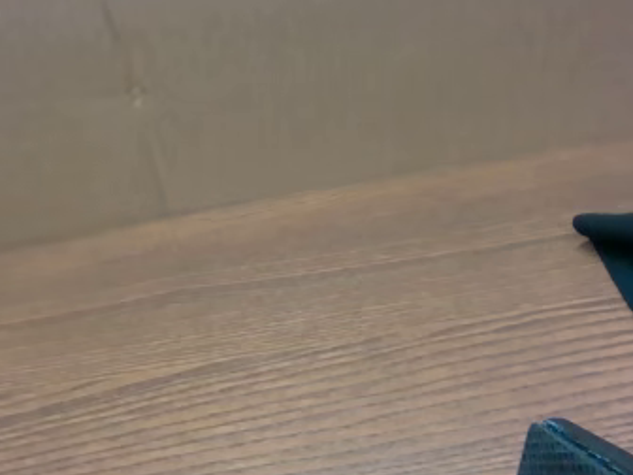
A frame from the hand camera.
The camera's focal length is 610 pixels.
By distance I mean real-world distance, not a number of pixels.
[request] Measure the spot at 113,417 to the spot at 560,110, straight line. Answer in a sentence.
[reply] The distance from the spot at 113,417 to the spot at 560,110 is 0.497 m.
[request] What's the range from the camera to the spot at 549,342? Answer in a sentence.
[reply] Seen from the camera, the spot at 549,342 lies at a depth of 0.386 m.
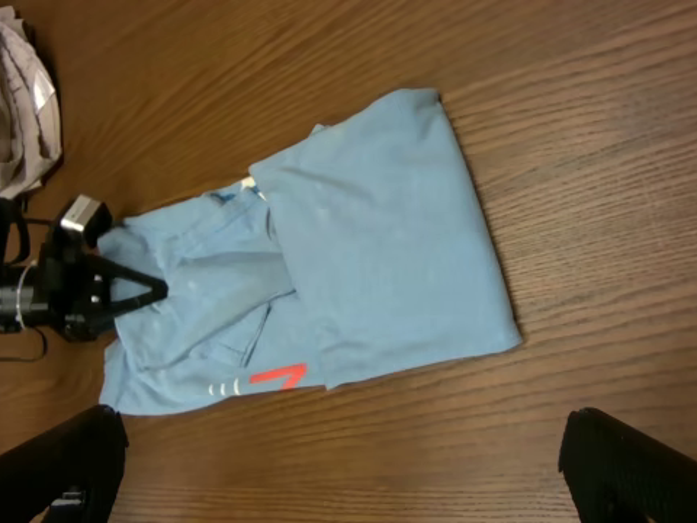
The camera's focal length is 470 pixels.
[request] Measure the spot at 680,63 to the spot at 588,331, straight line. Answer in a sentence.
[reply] The distance from the spot at 680,63 to the spot at 588,331 is 0.174 m.
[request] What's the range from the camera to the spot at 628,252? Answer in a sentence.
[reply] Seen from the camera, the spot at 628,252 lies at a depth of 0.293 m.
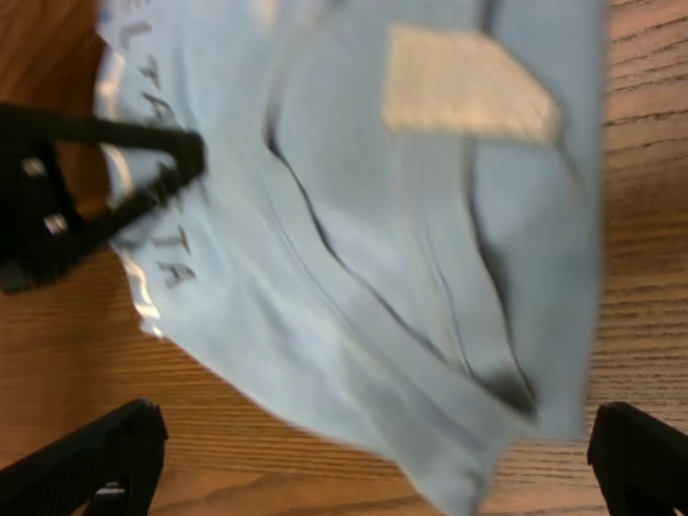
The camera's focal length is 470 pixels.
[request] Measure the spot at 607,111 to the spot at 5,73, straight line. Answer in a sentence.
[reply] The distance from the spot at 607,111 to the spot at 5,73 is 0.343 m.
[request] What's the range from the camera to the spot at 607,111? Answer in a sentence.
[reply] Seen from the camera, the spot at 607,111 lies at a depth of 0.143 m.
